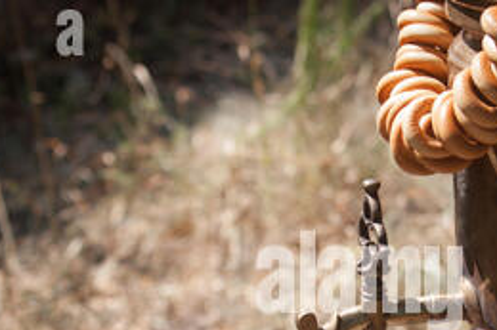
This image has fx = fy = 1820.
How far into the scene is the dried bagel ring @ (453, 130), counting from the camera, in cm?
Close to 101.5 centimetres.

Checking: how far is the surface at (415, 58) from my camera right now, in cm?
Estimated at 109.3 centimetres.

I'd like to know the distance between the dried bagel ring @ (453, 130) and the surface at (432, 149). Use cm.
Just about 2.4 centimetres.

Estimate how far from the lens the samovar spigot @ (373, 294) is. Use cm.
The depth is 108.0 centimetres.

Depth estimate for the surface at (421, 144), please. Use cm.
It's about 103.9 centimetres away.

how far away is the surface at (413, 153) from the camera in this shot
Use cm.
Roughly 105.9 centimetres.

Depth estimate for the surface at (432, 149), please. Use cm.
It's about 103.4 centimetres away.

